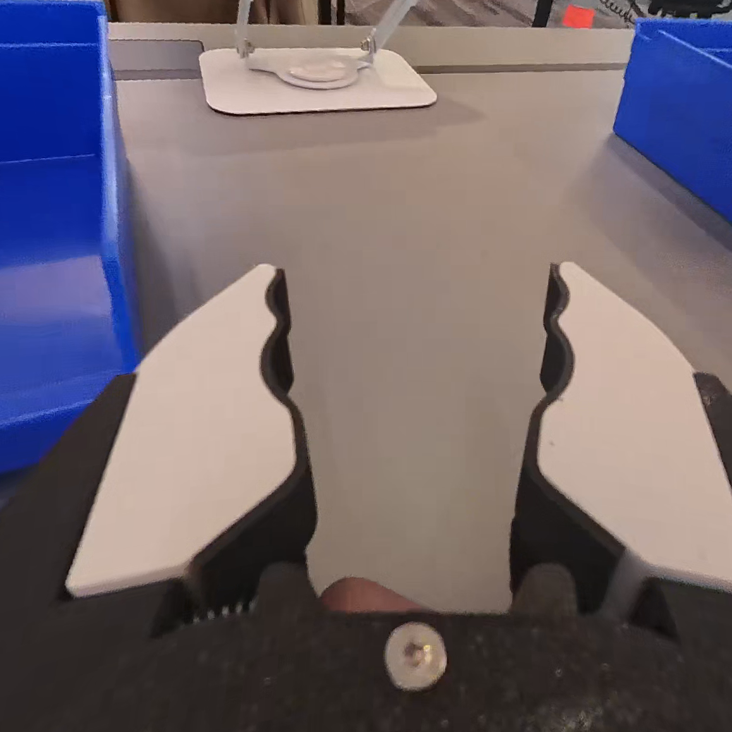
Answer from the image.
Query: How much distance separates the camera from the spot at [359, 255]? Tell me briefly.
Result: About 327 mm.
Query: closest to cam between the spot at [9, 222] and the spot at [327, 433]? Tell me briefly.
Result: The spot at [327, 433], I think.
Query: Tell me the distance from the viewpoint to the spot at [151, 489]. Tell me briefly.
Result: Close to 76 mm.
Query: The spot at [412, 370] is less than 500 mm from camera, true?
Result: yes
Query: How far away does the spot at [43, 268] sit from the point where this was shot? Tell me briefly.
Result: Around 307 mm.
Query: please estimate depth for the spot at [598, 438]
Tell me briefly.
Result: About 75 mm.
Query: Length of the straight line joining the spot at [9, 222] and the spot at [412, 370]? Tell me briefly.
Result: About 268 mm apart.
